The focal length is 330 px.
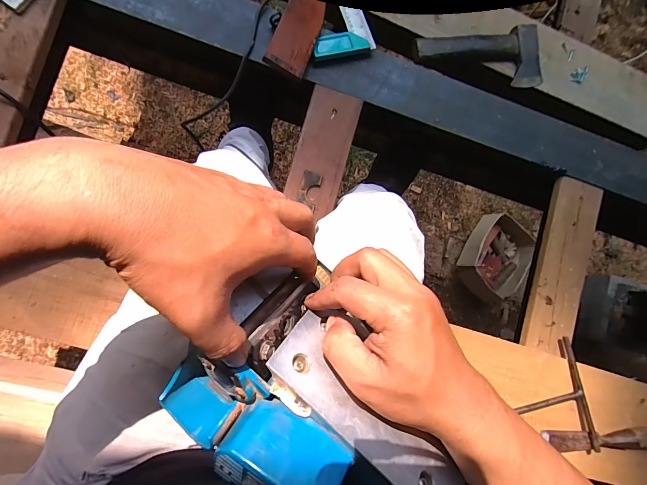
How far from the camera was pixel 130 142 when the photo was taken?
1.442 meters

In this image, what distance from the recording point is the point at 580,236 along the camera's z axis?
0.627 m

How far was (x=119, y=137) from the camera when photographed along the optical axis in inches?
57.08

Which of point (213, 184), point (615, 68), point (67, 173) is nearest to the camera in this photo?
point (67, 173)

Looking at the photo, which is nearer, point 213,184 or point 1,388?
point 213,184

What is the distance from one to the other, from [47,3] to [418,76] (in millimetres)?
624

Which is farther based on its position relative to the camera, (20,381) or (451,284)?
(451,284)

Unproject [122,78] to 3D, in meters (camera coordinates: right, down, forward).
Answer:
(-0.902, -0.735, 1.478)

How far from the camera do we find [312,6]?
1.839 feet

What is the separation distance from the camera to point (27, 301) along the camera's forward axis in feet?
1.591

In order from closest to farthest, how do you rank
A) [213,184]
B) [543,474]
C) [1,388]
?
[213,184], [543,474], [1,388]

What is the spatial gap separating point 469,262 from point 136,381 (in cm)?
144.3

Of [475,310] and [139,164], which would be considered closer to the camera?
[139,164]

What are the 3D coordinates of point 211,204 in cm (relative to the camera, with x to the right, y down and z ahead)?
(-5.6, -1.9, 16.3)

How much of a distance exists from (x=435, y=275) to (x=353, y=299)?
146.1 cm

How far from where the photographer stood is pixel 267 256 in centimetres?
18.5

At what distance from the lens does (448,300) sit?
5.192ft

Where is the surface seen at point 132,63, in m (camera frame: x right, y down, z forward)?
(-0.432, -0.407, 0.747)

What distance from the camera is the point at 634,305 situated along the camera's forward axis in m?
1.423

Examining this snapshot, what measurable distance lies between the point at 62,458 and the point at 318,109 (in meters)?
0.553

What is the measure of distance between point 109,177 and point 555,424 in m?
0.778

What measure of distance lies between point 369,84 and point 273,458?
582 millimetres

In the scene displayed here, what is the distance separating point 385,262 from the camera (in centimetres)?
23.1
